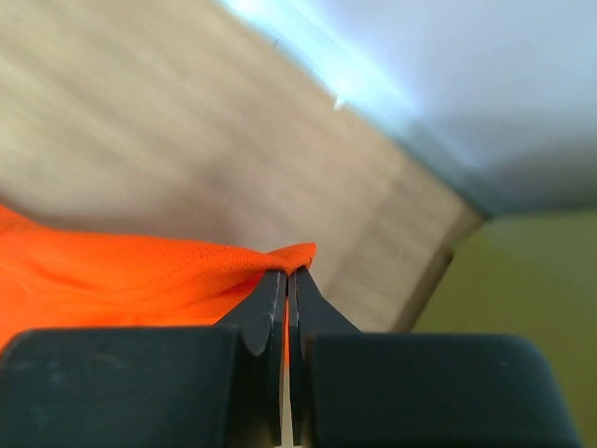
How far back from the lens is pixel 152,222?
230 millimetres
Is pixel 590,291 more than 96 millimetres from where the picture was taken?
Yes
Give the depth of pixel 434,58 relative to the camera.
245 millimetres
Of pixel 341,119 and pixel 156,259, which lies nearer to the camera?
Pixel 156,259
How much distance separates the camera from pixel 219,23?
241 millimetres
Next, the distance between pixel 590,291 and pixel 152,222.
236 millimetres
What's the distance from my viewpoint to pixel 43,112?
207 millimetres
